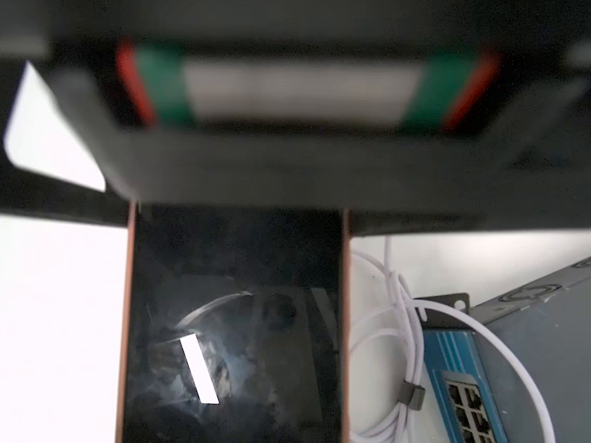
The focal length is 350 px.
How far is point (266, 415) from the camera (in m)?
0.103
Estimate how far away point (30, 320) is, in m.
0.183
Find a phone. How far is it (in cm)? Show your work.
Location: (233, 427)
Edge pixels: (120, 380), (345, 387)
Apparent size = √((345 − 120)² + (387 − 380)²) = 225 px
True size ≈ 6.7 cm
Depth = focal length × true size / apparent size = 350 × 6.7 / 225 = 10.4 cm
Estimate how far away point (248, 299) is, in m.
0.108
